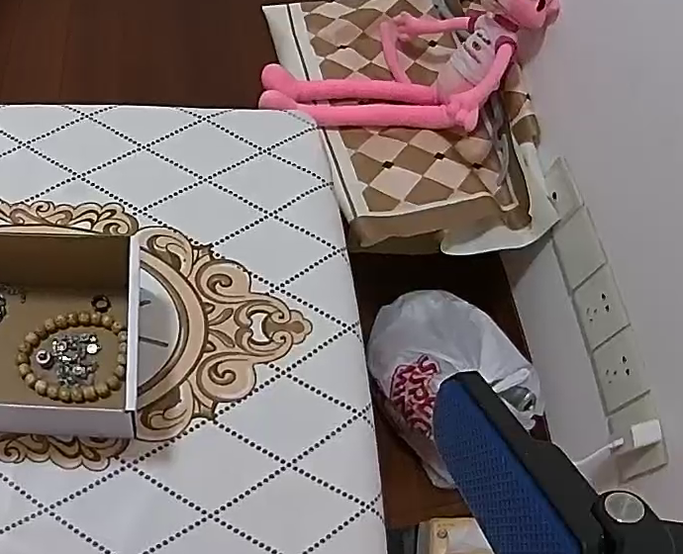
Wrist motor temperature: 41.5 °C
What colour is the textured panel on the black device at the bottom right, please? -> Blue
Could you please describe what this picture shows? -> The picture looks down on a table with a patterned white cover and an open box of jewellery, beside a soft toy on a checked cloth, a white plastic bag and a wall with sockets.
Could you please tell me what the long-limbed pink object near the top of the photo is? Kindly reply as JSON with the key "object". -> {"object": "soft toy"}
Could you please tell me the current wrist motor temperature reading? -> 41.5 °C
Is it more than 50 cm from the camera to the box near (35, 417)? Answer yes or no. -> no
